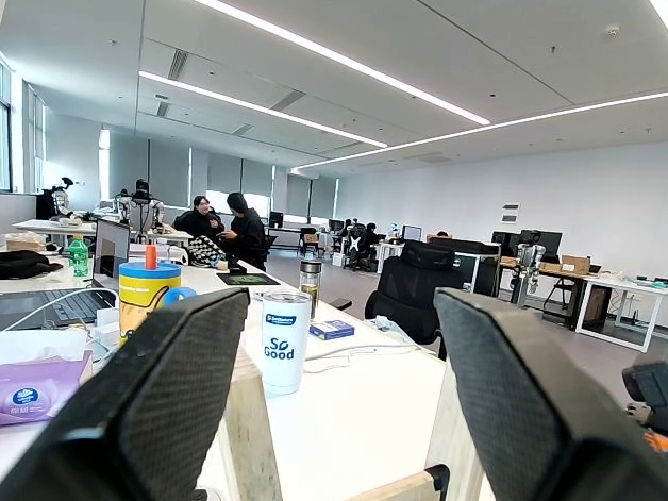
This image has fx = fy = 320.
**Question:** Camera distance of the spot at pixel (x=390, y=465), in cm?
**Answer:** 39.2 cm

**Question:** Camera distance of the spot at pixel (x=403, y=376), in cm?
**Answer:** 65.2 cm

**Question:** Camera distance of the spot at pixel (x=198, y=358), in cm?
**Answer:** 6.8 cm

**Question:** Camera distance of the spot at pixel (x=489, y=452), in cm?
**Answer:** 6.5 cm

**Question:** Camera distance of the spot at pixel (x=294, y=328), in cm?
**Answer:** 52.4 cm

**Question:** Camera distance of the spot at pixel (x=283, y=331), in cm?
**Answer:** 52.1 cm

